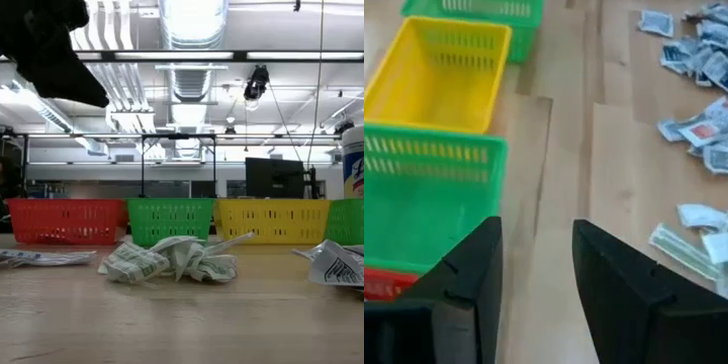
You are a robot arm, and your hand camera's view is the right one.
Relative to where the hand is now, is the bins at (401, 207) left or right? left
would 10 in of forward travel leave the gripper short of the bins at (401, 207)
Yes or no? No.
